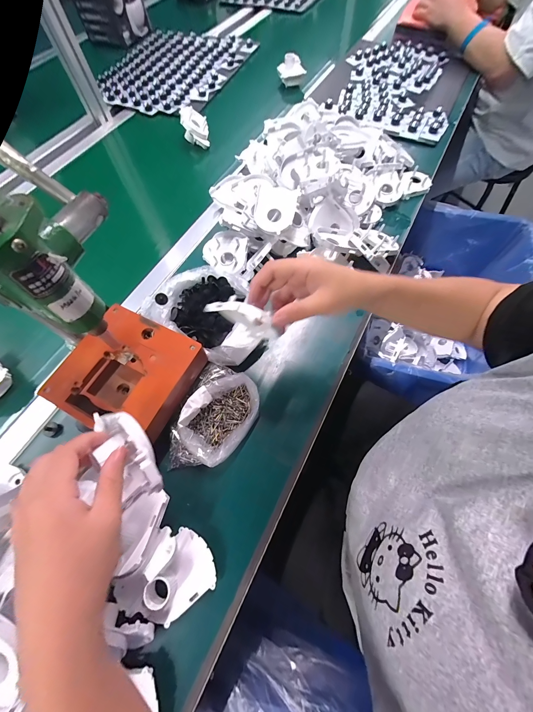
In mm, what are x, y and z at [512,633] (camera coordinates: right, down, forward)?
(141, 159, 155)

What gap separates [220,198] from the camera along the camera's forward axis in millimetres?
542

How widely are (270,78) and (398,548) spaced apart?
105.3 centimetres

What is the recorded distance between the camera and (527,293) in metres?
0.280

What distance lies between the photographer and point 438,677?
166 mm

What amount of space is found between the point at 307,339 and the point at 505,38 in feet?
2.946

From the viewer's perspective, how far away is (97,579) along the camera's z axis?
17.9 centimetres

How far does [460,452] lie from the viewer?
0.792 ft

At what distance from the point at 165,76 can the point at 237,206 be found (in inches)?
23.17

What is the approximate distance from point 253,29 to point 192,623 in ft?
5.448

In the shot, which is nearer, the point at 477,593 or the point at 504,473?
the point at 477,593

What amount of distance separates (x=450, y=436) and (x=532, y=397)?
70 mm

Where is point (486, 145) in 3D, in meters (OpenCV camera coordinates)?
(0.691, -0.660, 0.851)

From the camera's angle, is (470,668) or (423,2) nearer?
(470,668)

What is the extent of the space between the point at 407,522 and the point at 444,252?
2.666 feet

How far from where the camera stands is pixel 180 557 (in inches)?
12.28

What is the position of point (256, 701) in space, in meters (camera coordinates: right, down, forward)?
(-0.013, 0.456, 0.358)

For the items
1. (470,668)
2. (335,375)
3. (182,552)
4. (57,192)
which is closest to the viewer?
(470,668)

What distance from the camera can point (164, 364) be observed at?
346 mm

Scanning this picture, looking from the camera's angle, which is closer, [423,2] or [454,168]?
[423,2]

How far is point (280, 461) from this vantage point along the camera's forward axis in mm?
361

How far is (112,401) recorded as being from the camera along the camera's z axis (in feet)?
1.186

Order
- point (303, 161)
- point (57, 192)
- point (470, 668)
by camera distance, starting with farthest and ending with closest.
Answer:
point (303, 161) → point (57, 192) → point (470, 668)
